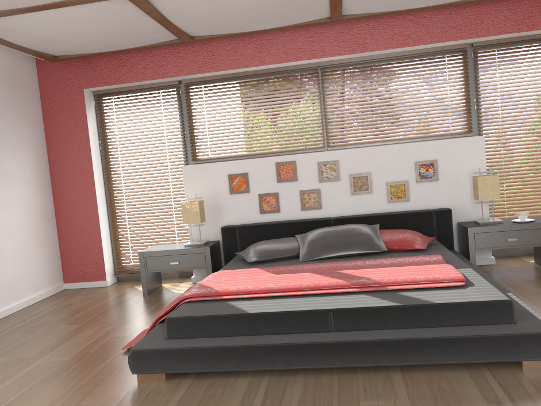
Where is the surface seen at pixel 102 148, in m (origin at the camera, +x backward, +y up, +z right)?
(-5.55, 0.60, -1.84)

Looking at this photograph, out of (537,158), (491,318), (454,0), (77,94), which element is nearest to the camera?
(491,318)

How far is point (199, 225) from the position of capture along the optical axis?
16.2 ft

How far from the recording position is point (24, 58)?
17.0 feet

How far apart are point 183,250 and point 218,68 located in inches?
72.9

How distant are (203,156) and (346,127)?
154cm

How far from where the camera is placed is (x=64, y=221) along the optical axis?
546 centimetres

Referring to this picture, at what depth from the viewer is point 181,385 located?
8.73 feet

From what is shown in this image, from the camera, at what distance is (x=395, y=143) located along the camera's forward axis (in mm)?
5122

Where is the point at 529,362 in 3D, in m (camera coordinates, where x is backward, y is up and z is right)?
(-2.47, -0.77, 1.25)

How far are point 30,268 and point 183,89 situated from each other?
7.78 feet

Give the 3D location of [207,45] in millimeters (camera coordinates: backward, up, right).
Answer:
(-5101, 1571, -632)

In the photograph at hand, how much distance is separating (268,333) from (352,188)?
7.99 ft

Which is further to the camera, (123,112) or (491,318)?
(123,112)

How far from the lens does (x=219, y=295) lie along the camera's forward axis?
3.15 meters

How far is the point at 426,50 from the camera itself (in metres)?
4.97

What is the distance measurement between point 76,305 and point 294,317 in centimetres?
276

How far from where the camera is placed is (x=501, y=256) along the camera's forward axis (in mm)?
5078

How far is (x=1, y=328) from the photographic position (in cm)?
412

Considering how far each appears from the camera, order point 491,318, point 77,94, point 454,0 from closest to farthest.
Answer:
point 491,318 < point 454,0 < point 77,94

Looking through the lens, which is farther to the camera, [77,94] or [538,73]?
[77,94]

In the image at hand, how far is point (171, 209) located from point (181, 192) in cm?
24

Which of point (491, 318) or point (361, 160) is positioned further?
point (361, 160)
